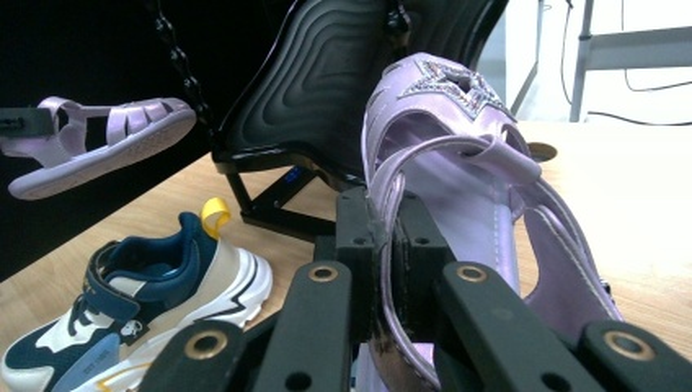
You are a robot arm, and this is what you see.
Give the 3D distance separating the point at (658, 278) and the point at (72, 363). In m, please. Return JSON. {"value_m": 0.45}
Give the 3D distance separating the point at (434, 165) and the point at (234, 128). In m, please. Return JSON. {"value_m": 0.33}
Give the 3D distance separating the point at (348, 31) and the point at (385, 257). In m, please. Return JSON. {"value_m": 0.37}
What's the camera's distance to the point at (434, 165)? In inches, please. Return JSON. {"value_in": 5}
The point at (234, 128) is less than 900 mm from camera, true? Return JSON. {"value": true}
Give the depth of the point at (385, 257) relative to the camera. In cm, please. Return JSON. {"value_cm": 9}
